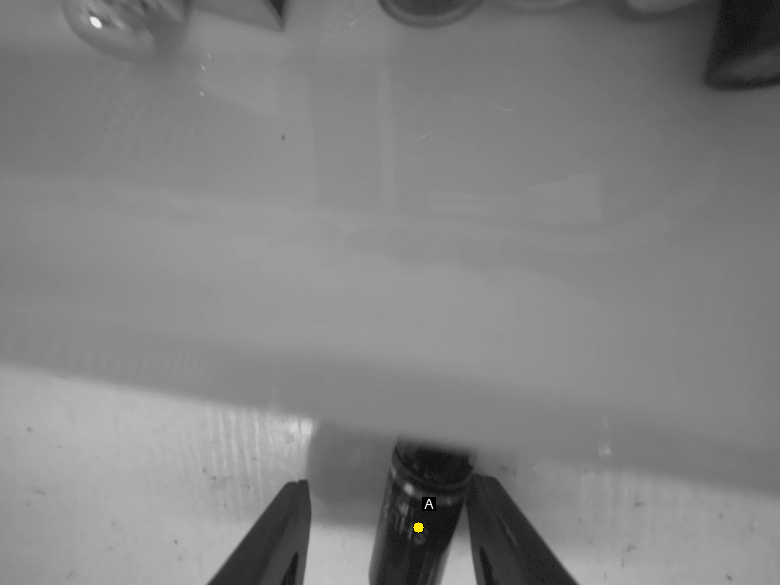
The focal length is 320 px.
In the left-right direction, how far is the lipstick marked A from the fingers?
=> right: 0.008 metres
